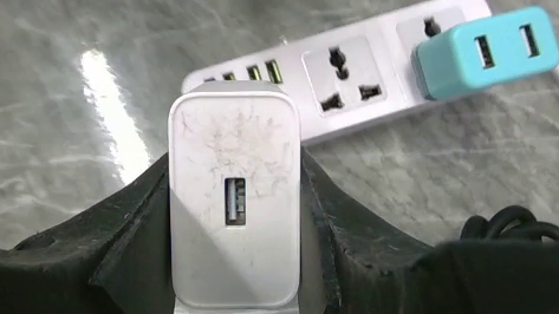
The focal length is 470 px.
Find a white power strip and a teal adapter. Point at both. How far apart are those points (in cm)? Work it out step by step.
White power strip: at (339, 72), depth ≈ 22.7 cm
Teal adapter: at (482, 52), depth ≈ 17.4 cm
Offset in the image plane ≈ 4.5 cm
Depth offset = 22.7 - 17.4 = 5.3 cm
Total distance = √(offset in the image plane² + depth offset²) = √(4.5² + 5.3²) = 7.0 cm
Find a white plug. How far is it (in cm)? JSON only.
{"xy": [232, 203], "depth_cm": 11.3}
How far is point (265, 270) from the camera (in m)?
0.11
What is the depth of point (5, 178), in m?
0.26
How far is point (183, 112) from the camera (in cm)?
11.0
